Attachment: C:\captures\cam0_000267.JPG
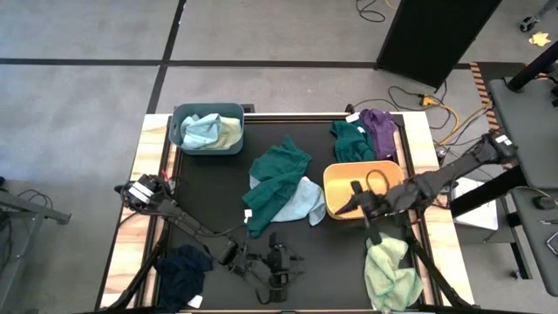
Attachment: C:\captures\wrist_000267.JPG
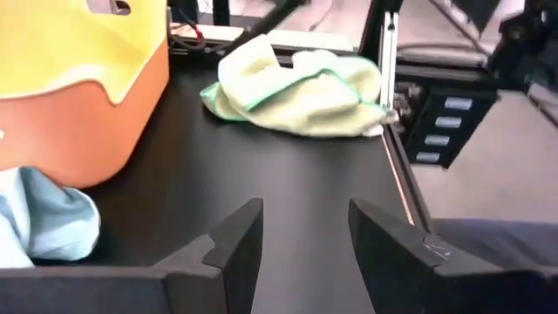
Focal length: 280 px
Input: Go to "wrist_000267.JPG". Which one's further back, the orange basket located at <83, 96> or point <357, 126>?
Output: I think point <357, 126>.
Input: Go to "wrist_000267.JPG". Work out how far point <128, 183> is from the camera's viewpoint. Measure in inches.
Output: 11.7 inches from the camera.
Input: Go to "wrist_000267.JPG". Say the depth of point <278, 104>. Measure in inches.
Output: Somewhere near 14.2 inches.
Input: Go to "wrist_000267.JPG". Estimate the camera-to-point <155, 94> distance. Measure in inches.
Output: About 13.8 inches.
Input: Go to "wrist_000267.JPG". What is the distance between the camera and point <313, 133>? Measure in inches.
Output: 14.5 inches or so.
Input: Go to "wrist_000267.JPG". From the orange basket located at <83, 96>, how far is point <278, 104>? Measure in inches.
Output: Somewhere around 8.2 inches.
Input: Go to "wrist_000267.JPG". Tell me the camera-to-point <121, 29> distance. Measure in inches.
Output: I'd estimate 15.8 inches.
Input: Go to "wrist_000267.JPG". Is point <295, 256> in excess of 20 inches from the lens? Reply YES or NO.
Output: NO
